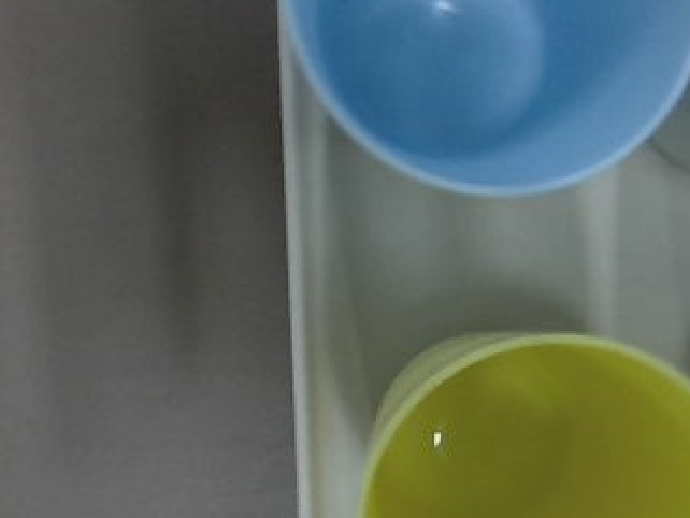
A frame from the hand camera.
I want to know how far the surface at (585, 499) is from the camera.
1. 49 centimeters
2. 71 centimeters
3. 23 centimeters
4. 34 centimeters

3.

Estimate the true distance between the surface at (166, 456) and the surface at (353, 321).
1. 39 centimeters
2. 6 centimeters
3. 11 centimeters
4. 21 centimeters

2.

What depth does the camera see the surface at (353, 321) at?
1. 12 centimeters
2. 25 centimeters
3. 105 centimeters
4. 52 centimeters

2.

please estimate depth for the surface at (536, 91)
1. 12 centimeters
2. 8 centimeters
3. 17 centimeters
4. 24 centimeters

4.

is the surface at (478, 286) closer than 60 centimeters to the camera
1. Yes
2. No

1.

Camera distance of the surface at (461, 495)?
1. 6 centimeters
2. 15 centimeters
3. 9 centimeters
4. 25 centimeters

4.

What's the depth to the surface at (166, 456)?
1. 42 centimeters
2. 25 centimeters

2.

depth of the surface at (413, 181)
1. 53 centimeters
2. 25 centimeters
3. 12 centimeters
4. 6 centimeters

2.

